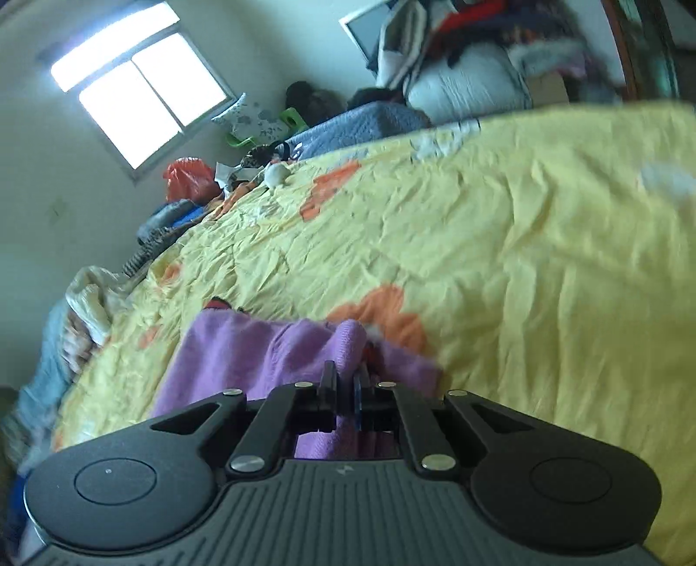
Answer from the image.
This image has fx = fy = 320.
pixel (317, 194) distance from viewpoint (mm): 478
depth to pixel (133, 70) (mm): 1651
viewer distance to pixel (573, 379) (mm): 122
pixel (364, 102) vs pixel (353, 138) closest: pixel (353, 138)
